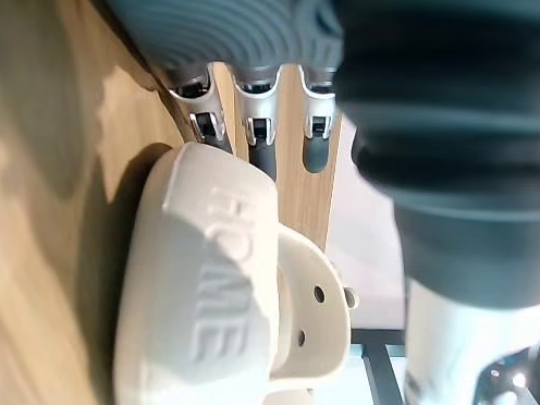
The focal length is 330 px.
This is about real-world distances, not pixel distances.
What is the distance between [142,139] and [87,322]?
36mm

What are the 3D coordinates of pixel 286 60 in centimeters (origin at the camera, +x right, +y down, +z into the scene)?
(0.3, -2.3, 5.6)

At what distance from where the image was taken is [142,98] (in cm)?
6.4

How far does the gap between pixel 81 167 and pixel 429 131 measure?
52 millimetres

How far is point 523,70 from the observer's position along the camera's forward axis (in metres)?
0.034

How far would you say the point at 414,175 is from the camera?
4.3cm

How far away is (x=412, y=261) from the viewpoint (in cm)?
5.8

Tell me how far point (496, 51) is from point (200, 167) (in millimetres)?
51

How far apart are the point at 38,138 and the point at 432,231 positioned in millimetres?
57

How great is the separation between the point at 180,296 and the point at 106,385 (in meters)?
0.029

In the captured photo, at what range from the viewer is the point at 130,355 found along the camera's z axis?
0.050m

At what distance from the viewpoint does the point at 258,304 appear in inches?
2.53

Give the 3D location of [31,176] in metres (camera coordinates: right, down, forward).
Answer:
(-0.032, -0.003, 0.045)

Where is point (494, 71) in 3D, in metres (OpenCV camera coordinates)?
(0.023, -0.013, 0.035)

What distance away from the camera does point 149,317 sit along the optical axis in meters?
0.054

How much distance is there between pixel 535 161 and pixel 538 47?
12mm

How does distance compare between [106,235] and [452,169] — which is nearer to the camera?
[452,169]

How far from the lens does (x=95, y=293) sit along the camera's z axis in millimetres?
59

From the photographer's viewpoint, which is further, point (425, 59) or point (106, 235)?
point (106, 235)

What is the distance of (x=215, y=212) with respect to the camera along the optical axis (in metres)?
0.062
